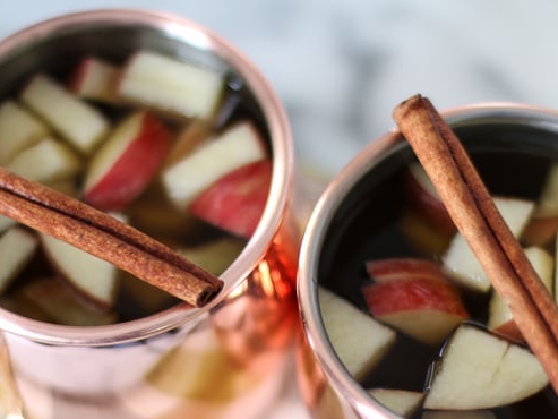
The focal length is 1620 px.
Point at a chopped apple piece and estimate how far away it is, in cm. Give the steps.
Location: (483, 373)
Edge pixels: (432, 378), (542, 367)
Span in pixels = √((542 - 432)² + (378 - 367)²) = 111 px
Real span ≈ 2.3 cm
Depth = focal length × real span / span in pixels = 1620 × 2.3 / 111 = 33.6 cm
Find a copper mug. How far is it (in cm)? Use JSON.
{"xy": [116, 360], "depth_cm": 35.0}
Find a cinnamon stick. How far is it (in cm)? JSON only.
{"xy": [508, 268], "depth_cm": 33.6}
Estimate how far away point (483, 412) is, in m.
0.339
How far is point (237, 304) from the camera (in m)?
0.353
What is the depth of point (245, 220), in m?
0.378
